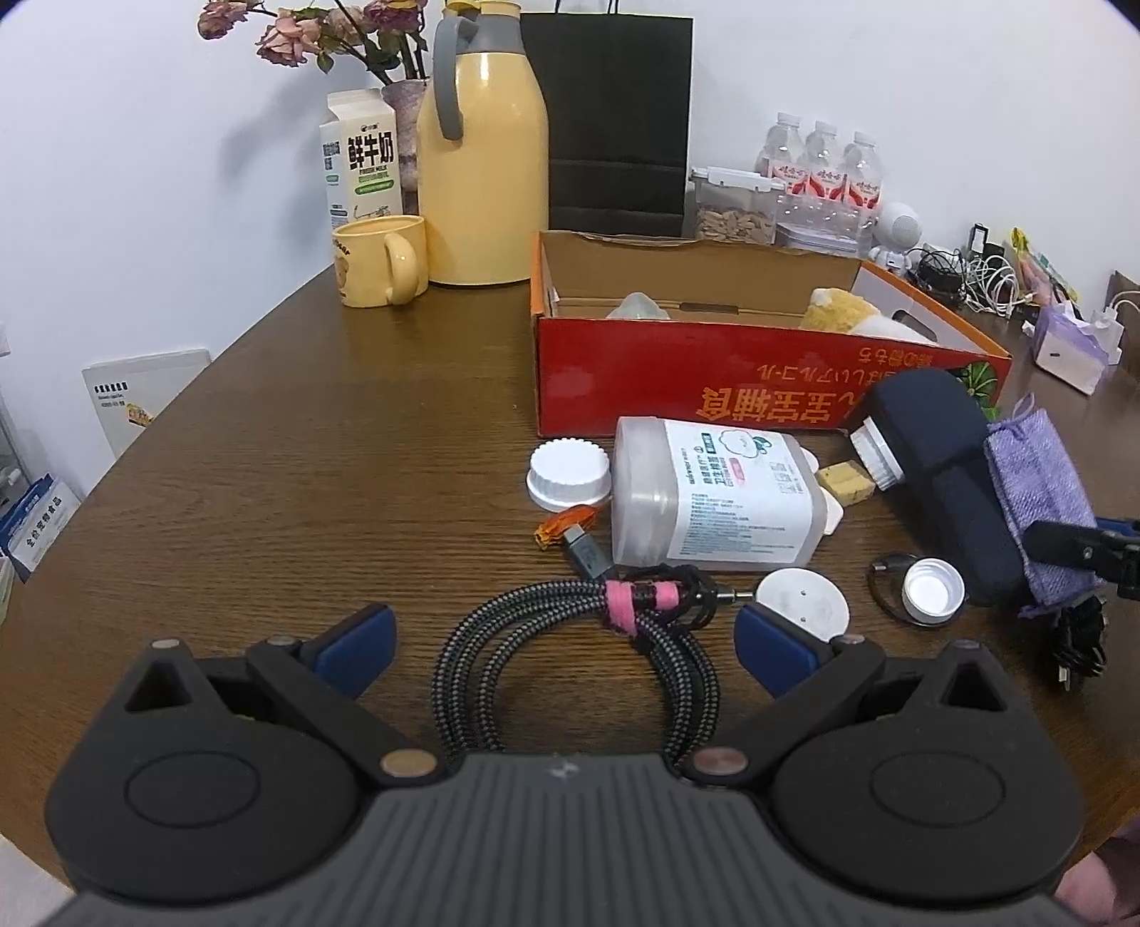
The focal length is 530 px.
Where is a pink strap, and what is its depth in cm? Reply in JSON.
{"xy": [619, 593], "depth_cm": 18.2}
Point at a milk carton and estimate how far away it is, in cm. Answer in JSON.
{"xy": [358, 130], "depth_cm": 47.1}
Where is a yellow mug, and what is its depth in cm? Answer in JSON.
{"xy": [377, 255], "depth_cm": 44.1}
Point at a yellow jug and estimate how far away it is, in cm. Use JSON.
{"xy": [484, 136], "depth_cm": 42.5}
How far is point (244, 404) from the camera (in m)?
0.332
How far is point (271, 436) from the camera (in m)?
0.298
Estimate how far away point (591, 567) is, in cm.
20.3
